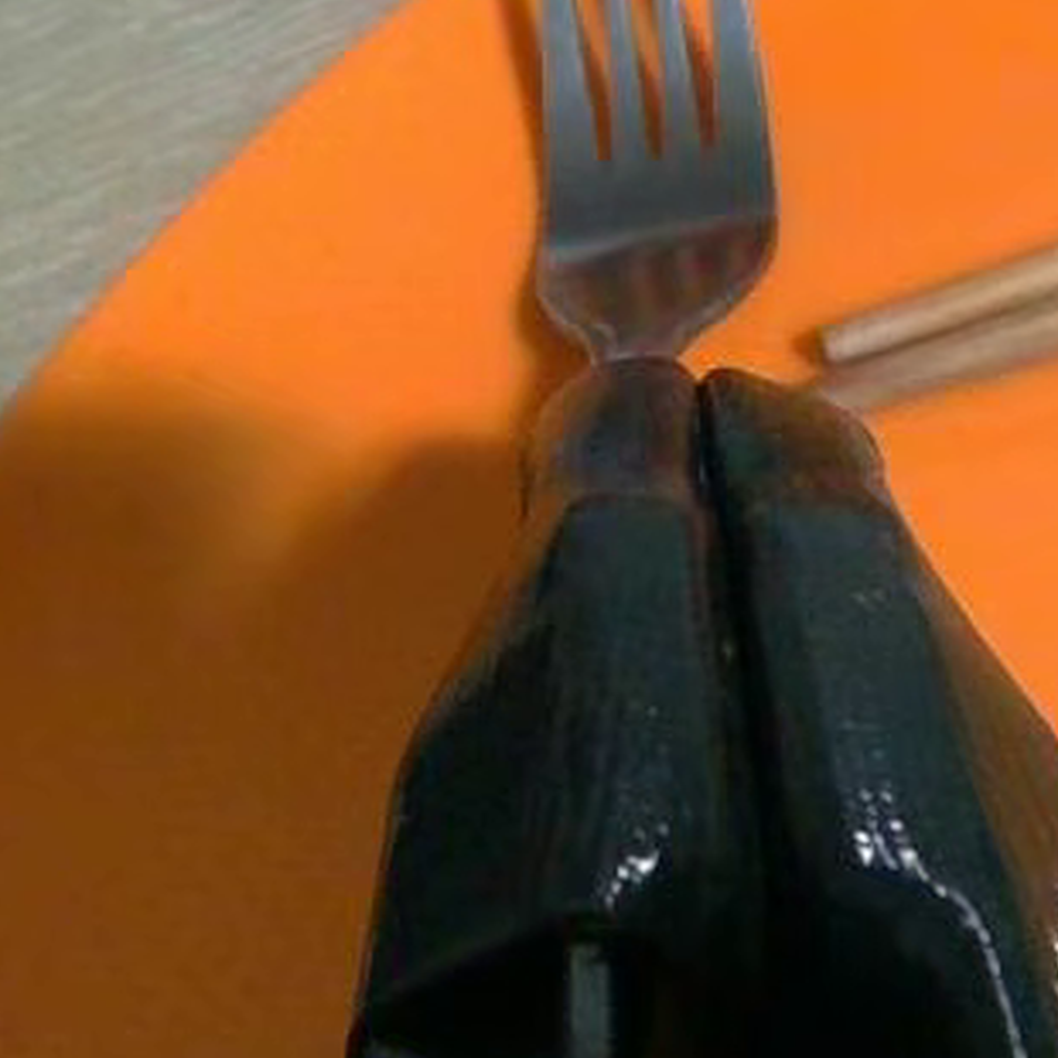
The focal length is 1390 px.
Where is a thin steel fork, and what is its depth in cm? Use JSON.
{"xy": [656, 223], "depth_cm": 15.0}
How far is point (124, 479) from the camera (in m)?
0.14
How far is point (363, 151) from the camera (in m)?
0.16
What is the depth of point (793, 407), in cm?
9.9
